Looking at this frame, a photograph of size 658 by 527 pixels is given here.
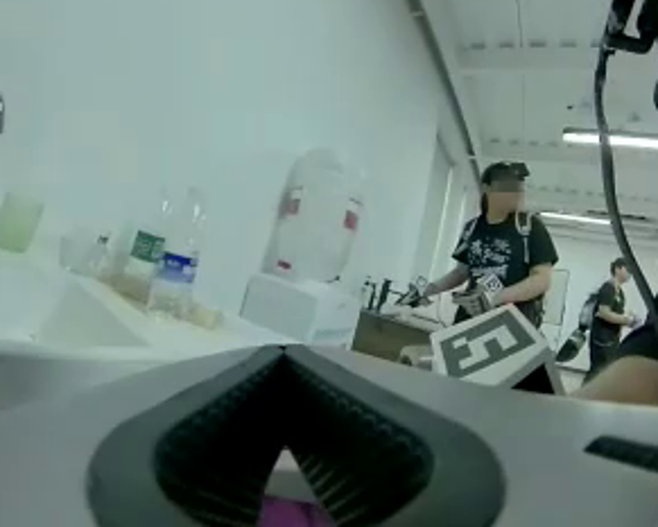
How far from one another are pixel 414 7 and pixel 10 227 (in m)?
2.654

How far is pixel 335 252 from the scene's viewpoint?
1.190m

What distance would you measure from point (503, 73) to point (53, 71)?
130.83 inches

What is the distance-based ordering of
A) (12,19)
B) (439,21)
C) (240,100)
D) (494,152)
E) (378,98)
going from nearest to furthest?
(12,19) < (240,100) < (378,98) < (439,21) < (494,152)

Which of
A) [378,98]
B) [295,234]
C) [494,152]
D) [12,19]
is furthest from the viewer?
[494,152]

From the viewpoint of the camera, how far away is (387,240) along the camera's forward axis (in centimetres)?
214.8

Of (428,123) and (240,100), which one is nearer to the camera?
(240,100)

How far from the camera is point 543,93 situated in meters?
2.905

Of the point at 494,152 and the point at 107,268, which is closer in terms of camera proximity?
the point at 107,268

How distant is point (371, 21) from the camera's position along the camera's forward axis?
5.002 feet

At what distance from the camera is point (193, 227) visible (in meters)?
0.883

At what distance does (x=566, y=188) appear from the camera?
4.483 metres

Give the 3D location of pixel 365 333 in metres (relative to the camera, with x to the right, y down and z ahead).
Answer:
(0.190, 0.369, 1.831)

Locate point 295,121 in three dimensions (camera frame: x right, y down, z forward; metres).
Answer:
(-0.119, -0.520, 1.166)

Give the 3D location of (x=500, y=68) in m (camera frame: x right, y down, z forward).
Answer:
(1.520, -1.572, 2.470)

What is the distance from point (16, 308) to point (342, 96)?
1413 millimetres

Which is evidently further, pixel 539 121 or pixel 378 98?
pixel 539 121

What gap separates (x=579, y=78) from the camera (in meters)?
2.487

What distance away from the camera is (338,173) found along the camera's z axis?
3.746ft

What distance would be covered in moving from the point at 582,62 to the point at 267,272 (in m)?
2.938

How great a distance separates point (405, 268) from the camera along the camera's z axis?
2531 mm

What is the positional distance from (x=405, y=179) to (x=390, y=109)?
0.529 metres

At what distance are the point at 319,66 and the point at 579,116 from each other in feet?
11.283
